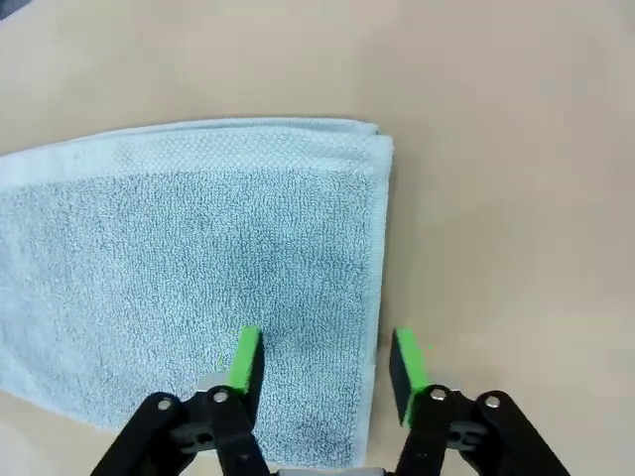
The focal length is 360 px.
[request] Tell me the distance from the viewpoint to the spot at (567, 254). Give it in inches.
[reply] Approximately 5.7 in.
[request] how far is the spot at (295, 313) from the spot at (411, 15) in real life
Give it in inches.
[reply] I get 5.6 in.
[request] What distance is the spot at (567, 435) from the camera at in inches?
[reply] I'd estimate 6.7 in.
